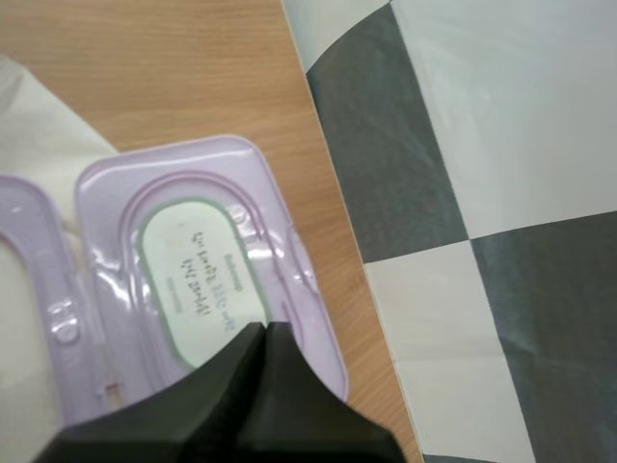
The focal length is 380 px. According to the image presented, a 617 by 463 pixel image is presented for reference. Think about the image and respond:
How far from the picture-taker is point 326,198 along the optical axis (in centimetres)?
27.4

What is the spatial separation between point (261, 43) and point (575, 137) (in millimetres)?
202

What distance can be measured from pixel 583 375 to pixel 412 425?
13.3 centimetres

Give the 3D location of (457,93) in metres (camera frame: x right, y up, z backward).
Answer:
(0.087, 0.084, -0.219)

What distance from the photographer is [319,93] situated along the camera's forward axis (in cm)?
27.9

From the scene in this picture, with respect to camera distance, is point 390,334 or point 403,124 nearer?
point 403,124

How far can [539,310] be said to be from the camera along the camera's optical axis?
213 millimetres

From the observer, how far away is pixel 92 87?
189 millimetres

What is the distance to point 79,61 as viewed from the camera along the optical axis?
18.8 centimetres

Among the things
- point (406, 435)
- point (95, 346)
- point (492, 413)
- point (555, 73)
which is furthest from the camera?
point (406, 435)

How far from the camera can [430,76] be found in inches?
8.92

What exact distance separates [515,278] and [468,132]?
9.1 cm

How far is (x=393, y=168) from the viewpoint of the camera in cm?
25.5

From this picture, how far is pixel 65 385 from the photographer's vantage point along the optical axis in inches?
6.22

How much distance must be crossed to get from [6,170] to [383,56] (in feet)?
0.708

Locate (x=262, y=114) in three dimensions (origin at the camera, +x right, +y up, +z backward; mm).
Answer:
(-32, 82, -252)
